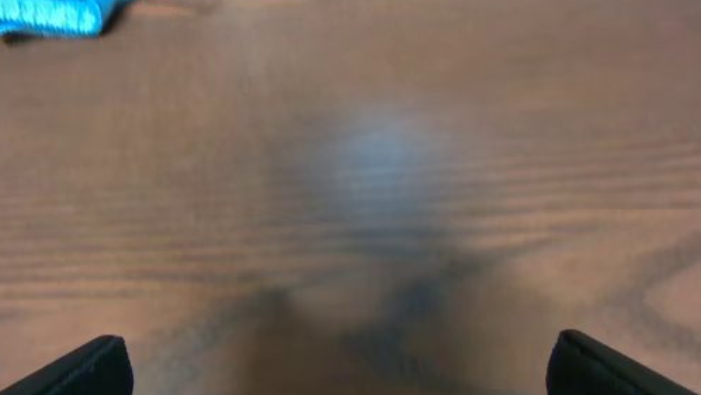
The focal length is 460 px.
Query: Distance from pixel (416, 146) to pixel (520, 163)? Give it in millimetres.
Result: The distance is about 53 mm.
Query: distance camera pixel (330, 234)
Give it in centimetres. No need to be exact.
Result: Close to 21 cm.
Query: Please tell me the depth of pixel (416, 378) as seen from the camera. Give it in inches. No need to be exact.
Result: I'd estimate 7 in.
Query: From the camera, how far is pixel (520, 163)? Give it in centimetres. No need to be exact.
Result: Somewhere near 23 cm.
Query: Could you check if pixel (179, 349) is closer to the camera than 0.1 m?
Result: no
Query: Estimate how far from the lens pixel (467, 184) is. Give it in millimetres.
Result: Close to 227 mm.
